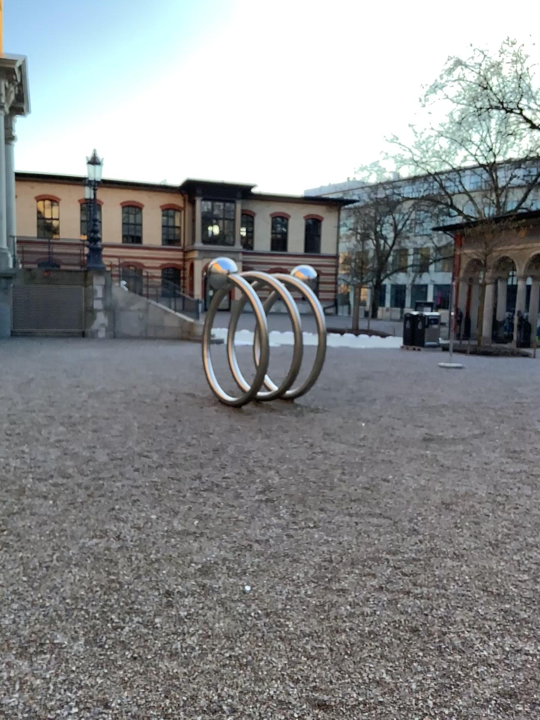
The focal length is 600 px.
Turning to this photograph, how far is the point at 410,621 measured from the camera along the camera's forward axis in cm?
302

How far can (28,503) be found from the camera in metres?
4.44

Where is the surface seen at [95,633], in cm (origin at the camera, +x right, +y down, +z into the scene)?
(-81, 131, 282)

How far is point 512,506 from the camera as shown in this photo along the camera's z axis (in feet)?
15.6

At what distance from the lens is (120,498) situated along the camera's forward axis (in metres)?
4.59

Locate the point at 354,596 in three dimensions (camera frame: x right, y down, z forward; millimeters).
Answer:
(462, 1320, 3252)

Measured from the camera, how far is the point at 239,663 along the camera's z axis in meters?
2.63

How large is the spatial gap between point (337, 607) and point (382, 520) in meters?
1.37

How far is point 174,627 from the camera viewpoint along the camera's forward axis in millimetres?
2879

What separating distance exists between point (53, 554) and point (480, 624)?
2.45 metres

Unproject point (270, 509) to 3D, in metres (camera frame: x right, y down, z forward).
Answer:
(0.01, 1.18, 4.54)

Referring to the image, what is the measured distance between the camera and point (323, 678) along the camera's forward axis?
2.56 meters

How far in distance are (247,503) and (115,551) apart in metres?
1.22

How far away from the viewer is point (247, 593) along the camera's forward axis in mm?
3229

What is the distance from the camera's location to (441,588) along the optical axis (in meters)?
3.39
